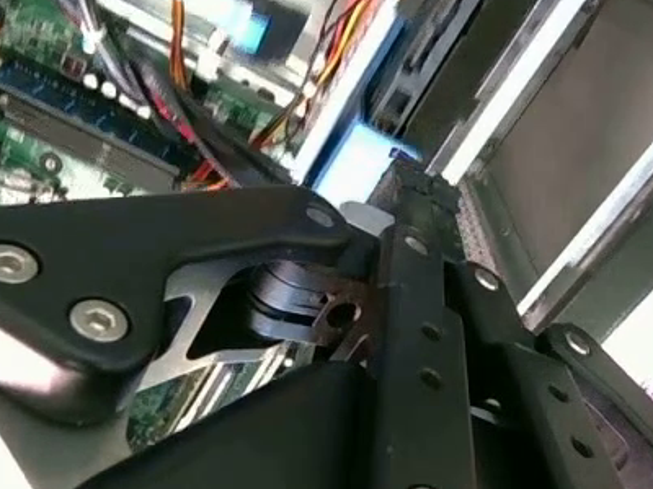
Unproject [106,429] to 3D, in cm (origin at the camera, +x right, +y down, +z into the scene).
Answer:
(-2.4, 2.1, 7.3)

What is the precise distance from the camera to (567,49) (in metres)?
0.306

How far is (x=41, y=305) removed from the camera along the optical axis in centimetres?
7.1

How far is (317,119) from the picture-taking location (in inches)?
7.70

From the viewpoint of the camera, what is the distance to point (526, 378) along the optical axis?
0.091 metres

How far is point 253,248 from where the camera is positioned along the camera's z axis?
101mm

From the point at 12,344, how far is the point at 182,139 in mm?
232

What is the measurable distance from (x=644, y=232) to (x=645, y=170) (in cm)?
1.7

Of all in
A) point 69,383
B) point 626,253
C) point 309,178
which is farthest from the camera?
point 309,178

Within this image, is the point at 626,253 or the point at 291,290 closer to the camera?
the point at 291,290

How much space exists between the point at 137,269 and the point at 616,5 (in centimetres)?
26.2

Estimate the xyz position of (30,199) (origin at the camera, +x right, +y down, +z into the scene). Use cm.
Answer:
(-15.4, -2.3, 34.5)

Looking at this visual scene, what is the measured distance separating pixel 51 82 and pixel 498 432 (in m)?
0.290

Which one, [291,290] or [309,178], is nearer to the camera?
[291,290]

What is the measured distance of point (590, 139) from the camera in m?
0.243

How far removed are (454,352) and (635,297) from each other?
116 millimetres

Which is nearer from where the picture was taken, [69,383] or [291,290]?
[69,383]

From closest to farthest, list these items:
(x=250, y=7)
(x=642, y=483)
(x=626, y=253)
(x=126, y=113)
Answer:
(x=642, y=483) → (x=250, y=7) → (x=626, y=253) → (x=126, y=113)

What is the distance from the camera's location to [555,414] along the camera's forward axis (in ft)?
0.280

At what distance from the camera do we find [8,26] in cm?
30.9

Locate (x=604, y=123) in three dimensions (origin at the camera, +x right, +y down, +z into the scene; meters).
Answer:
(0.104, -0.046, 0.237)

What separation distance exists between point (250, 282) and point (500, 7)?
0.106 meters

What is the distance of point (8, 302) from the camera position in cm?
7.0
